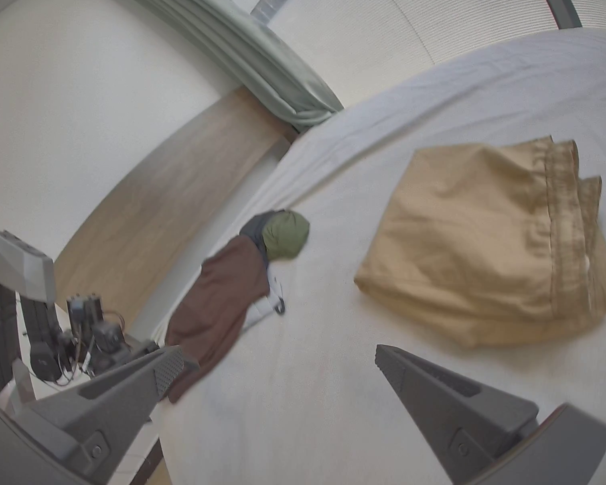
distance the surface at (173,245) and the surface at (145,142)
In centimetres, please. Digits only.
51.4
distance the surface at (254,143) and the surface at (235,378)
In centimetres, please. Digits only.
108.1
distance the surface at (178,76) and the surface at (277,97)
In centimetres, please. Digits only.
57.5
